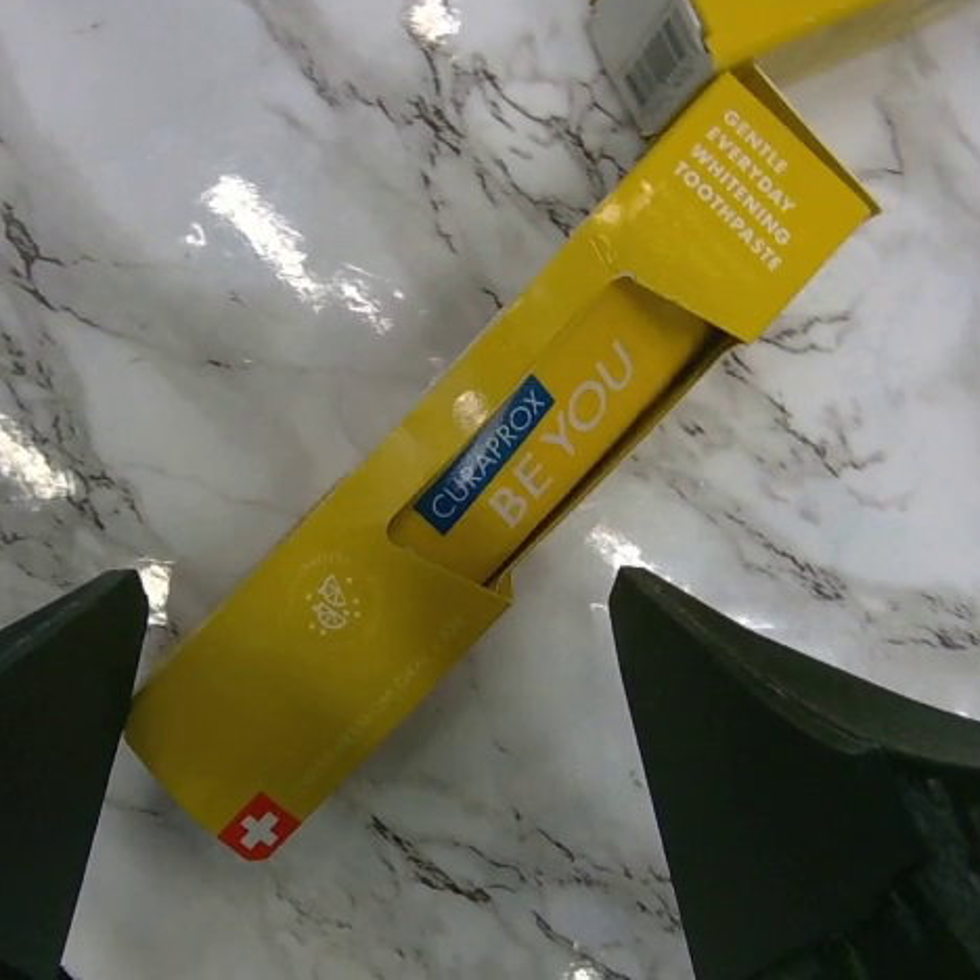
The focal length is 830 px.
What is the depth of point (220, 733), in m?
0.13
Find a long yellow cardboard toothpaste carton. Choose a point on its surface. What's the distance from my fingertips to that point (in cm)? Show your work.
Where the fingertips would meet: at (374, 590), depth ≈ 14.9 cm
Long yellow cardboard toothpaste carton: at (283, 692), depth ≈ 13.2 cm
Forward = object depth - fingertip depth = 13.2 - 14.9 = -1.7 cm
Right of the fingertips ≈ -1.4 cm
Down from the fingertips ≈ 1.4 cm
Distance = sqrt(forward^2 + right^2 + down^2) = sqrt((-1.7)^2 + (-1.4)^2 + 1.4^2) = 2.6 cm
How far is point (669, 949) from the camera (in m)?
0.17
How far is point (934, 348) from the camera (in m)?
0.18
